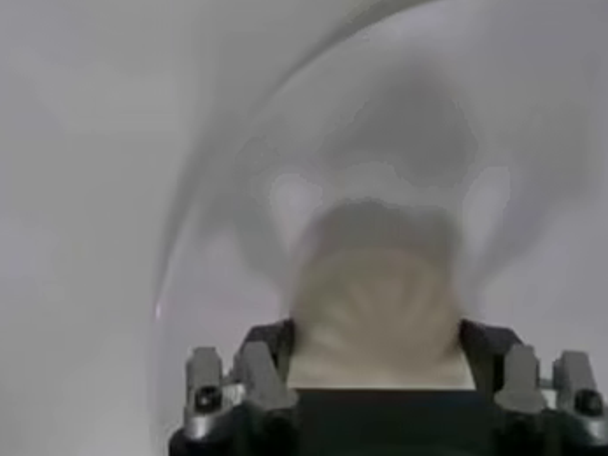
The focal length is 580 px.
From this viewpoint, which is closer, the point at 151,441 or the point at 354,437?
the point at 354,437

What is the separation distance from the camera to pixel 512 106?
23.8 cm

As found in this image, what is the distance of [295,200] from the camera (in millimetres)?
241

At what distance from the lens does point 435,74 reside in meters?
0.233

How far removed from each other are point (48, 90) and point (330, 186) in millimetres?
127

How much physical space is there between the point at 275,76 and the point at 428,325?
0.123m

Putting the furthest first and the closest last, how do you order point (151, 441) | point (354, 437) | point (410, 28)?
point (151, 441) → point (410, 28) → point (354, 437)

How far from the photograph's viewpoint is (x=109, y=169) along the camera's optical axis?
25.5 centimetres

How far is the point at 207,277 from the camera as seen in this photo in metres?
0.236

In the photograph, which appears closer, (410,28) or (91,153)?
(410,28)

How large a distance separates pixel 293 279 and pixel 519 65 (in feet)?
0.426

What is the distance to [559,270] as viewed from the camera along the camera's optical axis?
25.0 centimetres

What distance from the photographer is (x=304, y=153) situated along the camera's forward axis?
23.5 centimetres

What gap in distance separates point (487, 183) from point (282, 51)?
105 mm

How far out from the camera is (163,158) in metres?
0.254

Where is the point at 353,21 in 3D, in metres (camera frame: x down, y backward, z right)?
(-0.089, -0.247, 0.021)

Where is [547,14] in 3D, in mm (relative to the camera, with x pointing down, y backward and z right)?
(-86, -225, 99)

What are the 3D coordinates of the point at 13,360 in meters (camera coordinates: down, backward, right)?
(0.057, -0.263, -0.125)

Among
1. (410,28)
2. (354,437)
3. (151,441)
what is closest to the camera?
(354,437)

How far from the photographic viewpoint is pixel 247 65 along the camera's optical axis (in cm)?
25.0

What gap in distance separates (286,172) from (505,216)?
97 mm

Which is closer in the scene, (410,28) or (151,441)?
(410,28)

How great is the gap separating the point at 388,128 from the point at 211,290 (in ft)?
0.319
